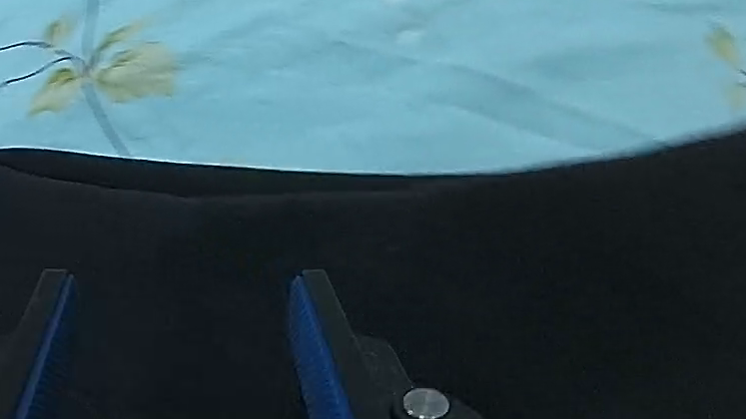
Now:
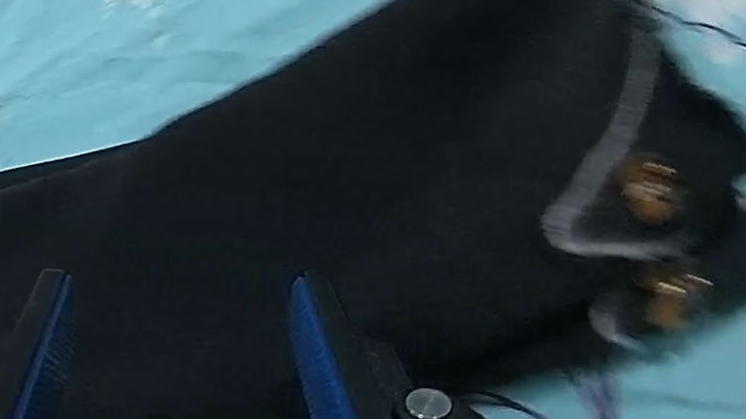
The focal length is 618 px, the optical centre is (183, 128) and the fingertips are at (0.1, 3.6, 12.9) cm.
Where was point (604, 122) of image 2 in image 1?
out of view
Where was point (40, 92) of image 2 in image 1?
[235, 60]
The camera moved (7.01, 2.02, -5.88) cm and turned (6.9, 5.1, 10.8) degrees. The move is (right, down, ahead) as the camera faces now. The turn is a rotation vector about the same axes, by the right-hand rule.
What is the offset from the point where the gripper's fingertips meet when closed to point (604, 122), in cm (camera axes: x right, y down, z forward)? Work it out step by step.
Match in image 1: out of view, so can't triangulate
Estimated depth ≈ 11.7 cm
Right of the camera ≈ 9.6 cm
Down from the camera ≈ -0.1 cm
From the fingertips = (right, down, depth) - fingertips = (9.6, -0.1, 11.7) - (0.1, 3.6, 12.9) = (9.5, -3.7, -1.2) cm
Between the fingers? no
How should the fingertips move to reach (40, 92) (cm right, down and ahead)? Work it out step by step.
Match in image 1: (235, 60)
Lens distortion: small
With the camera's turn undone = (235, 60) rotated by (-6.9, -5.1, -10.8) degrees = (173, 131)
Disparity in x = 173 - 40 = 133 px
Pixels from centre = 173 - 183 = -10 px
Depth = (focal length · move right - pixels from centre · move ahead) / disparity = (618 · 7.01 - (-10) · (-5.88)) / 133 = (4332.18 - 58.8) / 133 = 4273.38 / 133 = 32.1 cm
Right of the camera ≈ -7.6 cm
Down from the camera ≈ -1.9 cm
From the fingertips = (right, down, depth) - fingertips = (-7.6, -1.9, 32.1) - (0.1, 3.6, 12.9) = (-7.7, -5.5, 19.2) cm
Between the fingers? no
